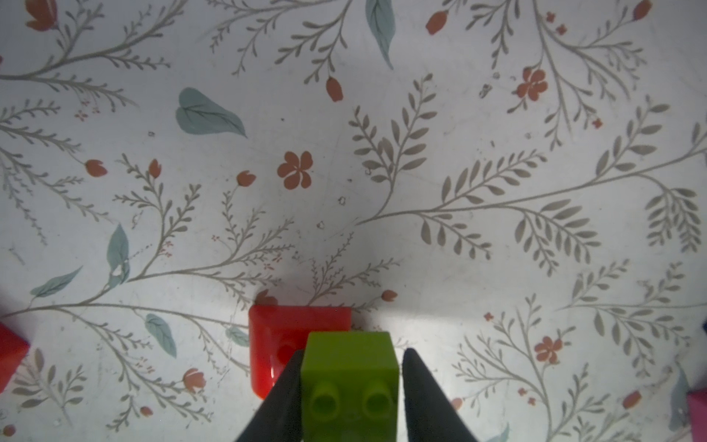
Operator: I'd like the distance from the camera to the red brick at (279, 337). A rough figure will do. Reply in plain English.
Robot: 4 inches from the camera.
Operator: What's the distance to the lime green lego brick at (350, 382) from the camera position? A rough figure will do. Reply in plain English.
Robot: Estimated at 3 inches.
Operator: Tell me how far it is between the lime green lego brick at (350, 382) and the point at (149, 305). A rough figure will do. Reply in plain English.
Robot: About 4 inches.
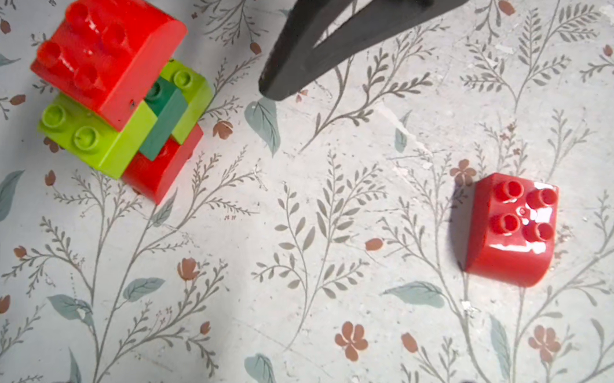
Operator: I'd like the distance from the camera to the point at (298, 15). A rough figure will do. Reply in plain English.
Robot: 5 inches from the camera.
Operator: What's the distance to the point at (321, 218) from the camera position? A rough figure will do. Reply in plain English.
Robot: Estimated at 9 inches.
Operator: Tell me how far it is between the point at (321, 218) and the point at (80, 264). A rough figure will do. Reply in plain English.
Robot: About 5 inches.
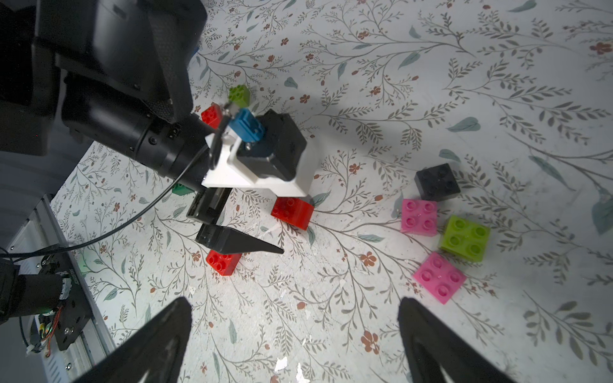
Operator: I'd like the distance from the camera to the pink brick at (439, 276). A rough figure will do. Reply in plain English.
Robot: 8 inches from the camera.
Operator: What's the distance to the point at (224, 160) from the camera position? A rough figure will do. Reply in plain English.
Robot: Estimated at 7 inches.
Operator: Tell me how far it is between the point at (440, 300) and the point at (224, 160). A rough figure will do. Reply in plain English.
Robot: About 9 inches.
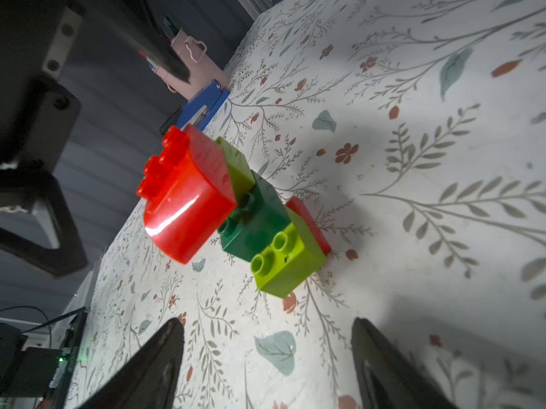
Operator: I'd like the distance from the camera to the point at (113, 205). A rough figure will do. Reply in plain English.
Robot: 23 inches from the camera.
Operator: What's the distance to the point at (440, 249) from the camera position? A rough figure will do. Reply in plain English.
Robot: Estimated at 4 inches.
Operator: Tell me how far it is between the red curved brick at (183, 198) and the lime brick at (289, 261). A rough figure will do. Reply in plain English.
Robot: About 2 inches.
